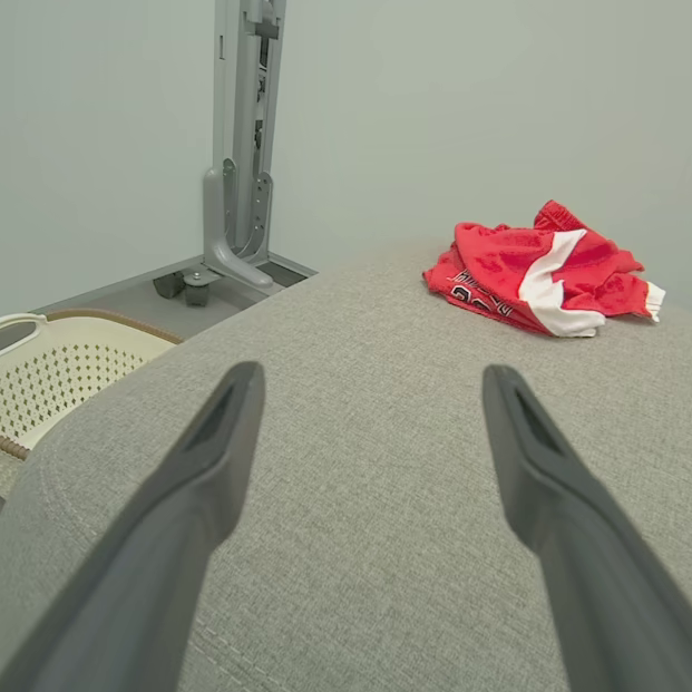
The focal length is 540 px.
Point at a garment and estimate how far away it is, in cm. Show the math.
Pixel: (566, 262)
Opposite edges: (455, 235), (658, 309)
Size in the image = √((658 - 455)² + (309 - 235)²) = 216 px
True size ≈ 17.8 cm
Distance = focal length · true size / size in the image = 540 · 17.8 / 216 = 44.5 cm
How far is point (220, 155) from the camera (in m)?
0.98
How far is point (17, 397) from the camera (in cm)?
67.6
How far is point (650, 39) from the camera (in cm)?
67.8
